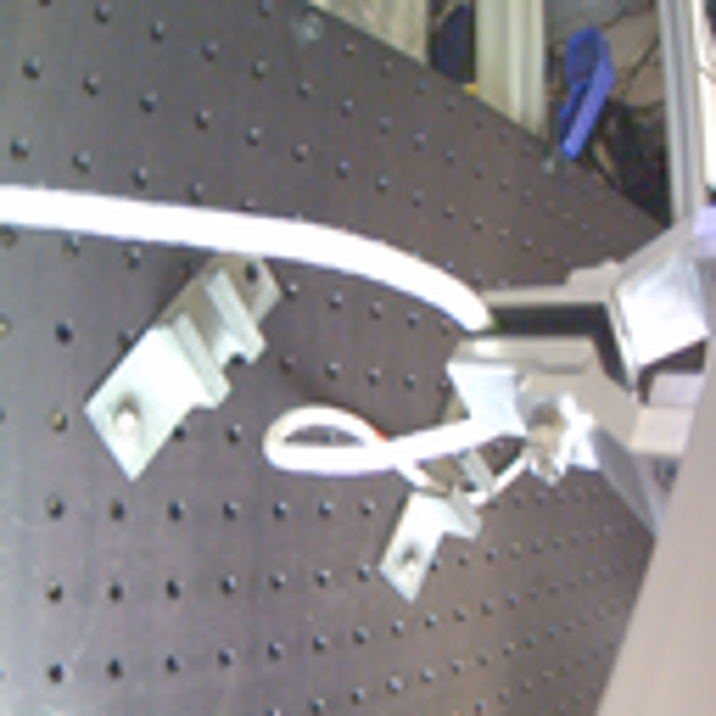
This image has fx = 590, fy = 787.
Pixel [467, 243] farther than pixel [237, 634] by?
9.2 centimeters.
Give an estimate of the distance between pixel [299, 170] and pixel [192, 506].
12.1 centimeters.
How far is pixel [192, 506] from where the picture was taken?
23.0 centimeters.
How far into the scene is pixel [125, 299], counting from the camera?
21.4 centimeters.
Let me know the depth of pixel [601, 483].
42.5 centimeters.
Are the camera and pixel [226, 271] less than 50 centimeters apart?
Yes.
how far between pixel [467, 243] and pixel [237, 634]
20.3 centimeters.
